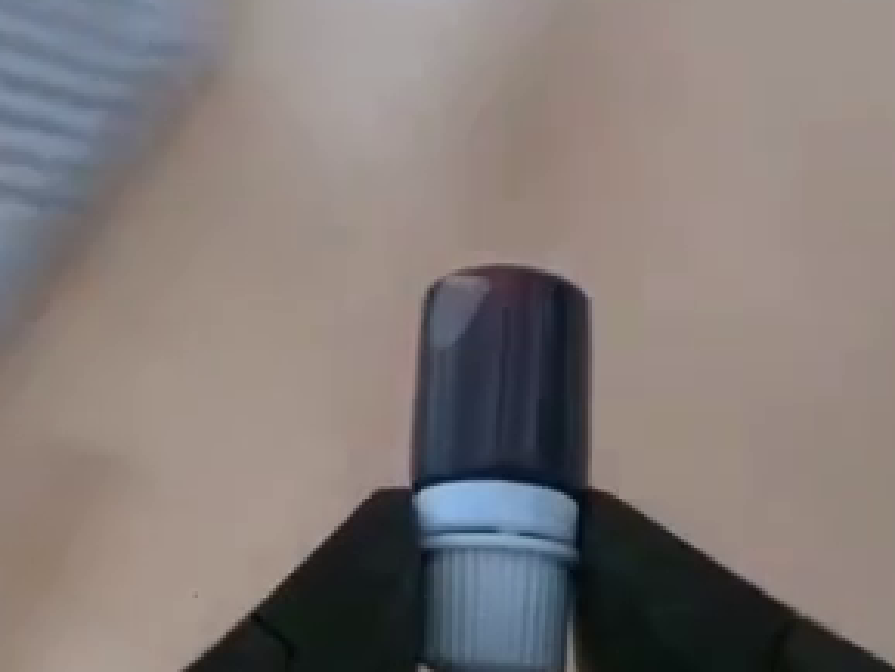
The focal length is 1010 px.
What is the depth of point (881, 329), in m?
0.155
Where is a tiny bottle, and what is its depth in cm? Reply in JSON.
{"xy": [497, 438], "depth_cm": 9.6}
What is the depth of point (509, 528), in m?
0.092
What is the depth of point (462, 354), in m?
0.101
